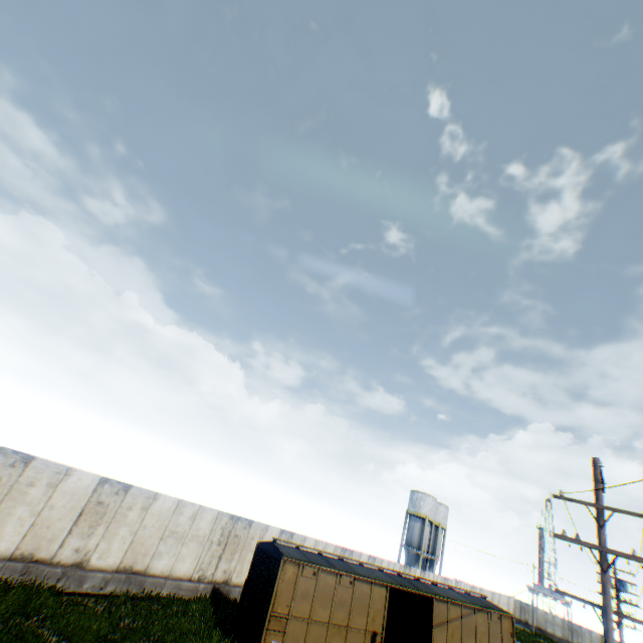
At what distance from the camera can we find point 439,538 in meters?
50.7

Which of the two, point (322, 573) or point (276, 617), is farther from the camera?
point (322, 573)

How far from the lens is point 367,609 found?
512 inches

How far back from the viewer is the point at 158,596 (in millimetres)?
13539

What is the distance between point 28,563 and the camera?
1088 cm

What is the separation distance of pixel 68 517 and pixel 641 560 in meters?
18.1

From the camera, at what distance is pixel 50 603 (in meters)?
10.2

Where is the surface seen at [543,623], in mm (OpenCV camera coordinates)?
(38092, 51913, 55281)

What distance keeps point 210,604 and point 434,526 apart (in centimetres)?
4823

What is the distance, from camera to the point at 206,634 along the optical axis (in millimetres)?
11977

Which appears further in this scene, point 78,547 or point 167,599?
point 167,599

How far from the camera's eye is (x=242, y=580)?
17016 millimetres

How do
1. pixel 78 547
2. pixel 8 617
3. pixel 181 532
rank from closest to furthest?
pixel 8 617, pixel 78 547, pixel 181 532

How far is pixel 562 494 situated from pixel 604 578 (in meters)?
2.08

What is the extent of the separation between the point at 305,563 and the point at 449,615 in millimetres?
7682

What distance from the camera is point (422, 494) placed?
49.8 m

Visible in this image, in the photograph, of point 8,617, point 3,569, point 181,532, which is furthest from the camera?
point 181,532

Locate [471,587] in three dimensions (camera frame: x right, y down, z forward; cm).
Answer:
(2010, 3557, 4303)

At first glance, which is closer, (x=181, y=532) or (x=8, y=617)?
(x=8, y=617)

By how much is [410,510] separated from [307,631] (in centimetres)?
4415

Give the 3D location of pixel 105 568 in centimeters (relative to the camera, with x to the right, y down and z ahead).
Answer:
(-839, 961, 1252)

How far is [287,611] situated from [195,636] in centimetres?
344

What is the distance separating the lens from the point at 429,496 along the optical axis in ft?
163
